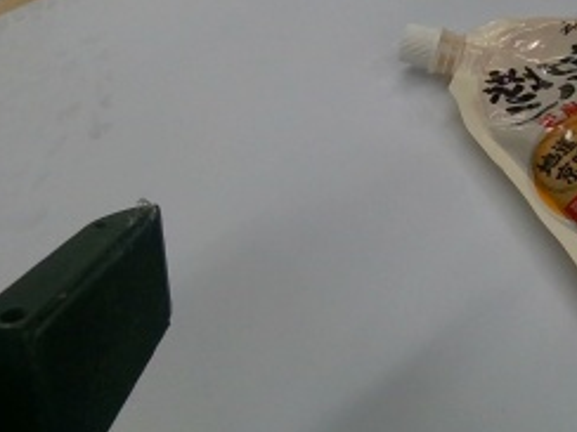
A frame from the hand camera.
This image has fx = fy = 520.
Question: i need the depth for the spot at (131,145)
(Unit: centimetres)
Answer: 25.3 centimetres

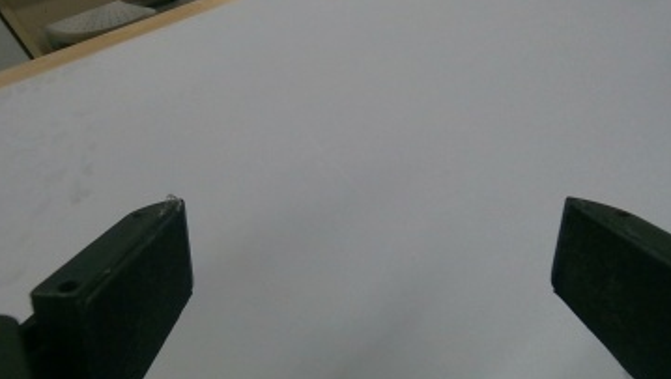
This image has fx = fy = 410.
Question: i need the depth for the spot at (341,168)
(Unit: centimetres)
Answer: 23.0 centimetres

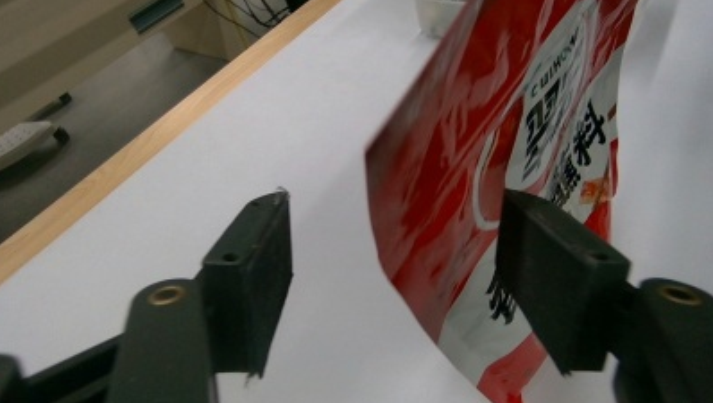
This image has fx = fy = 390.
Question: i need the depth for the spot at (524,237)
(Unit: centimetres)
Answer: 8.7 centimetres

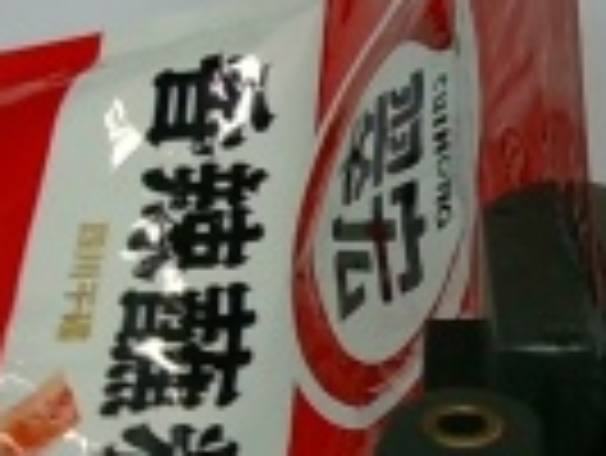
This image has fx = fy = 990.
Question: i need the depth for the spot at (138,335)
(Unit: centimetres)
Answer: 20.7 centimetres

